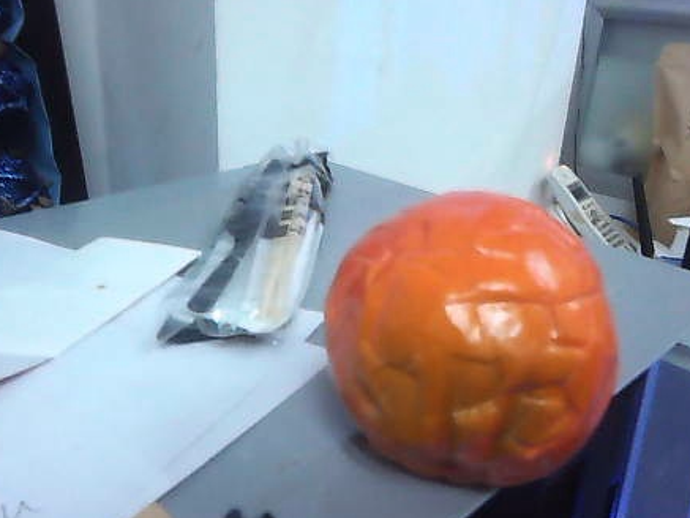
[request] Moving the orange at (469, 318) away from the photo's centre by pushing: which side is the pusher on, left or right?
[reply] left
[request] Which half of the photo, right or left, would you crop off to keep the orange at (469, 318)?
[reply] left
